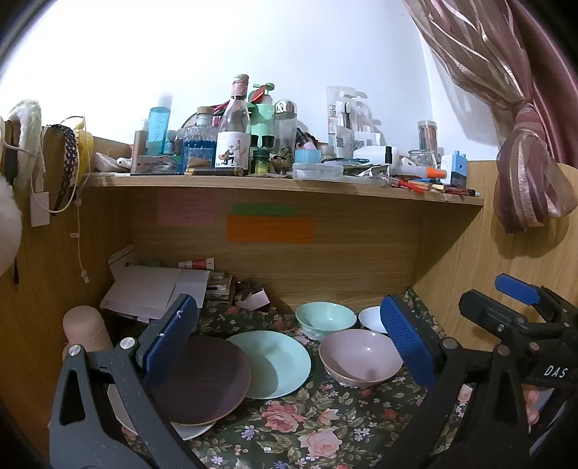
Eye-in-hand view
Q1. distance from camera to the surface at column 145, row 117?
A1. 418 millimeters

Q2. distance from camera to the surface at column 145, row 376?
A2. 50 millimeters

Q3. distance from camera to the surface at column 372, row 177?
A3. 290 millimeters

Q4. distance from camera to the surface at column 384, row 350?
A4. 357 millimeters

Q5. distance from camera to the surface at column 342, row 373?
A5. 328 millimeters

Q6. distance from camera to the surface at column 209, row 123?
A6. 304 millimeters

